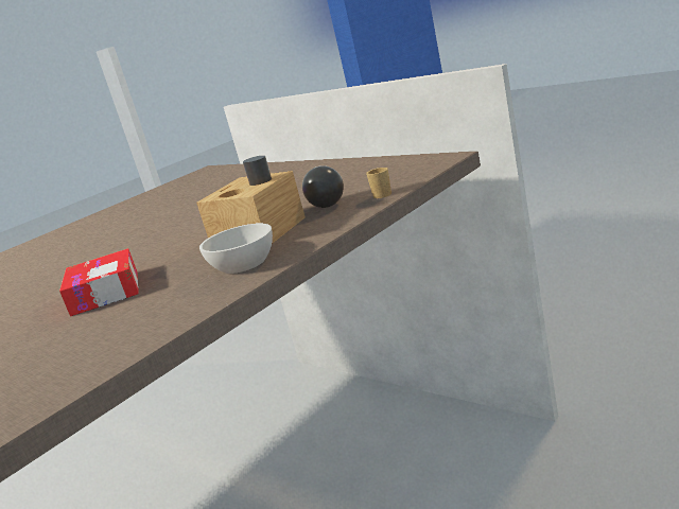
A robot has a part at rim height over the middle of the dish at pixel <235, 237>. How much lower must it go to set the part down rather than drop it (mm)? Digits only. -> 37
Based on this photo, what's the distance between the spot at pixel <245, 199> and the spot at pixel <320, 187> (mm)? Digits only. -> 145
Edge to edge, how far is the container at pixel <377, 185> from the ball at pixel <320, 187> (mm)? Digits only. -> 40
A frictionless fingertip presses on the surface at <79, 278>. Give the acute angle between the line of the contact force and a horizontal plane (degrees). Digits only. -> 89
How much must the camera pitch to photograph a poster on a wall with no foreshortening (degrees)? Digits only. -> 20
